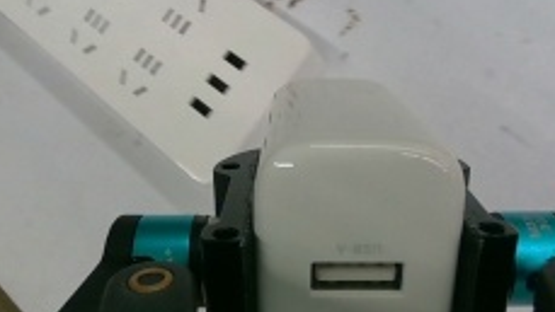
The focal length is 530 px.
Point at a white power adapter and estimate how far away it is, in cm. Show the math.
Location: (362, 187)
Edge pixels: (260, 257), (456, 257)
Span in the image = 456 - 260 = 196 px
Actual span: about 2.9 cm
Depth = focal length * actual span / span in the image = 530 * 2.9 / 196 = 7.8 cm
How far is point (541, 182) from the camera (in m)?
0.23
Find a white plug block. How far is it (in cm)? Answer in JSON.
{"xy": [173, 47], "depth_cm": 26.5}
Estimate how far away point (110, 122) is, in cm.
30.4
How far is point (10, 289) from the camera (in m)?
0.31
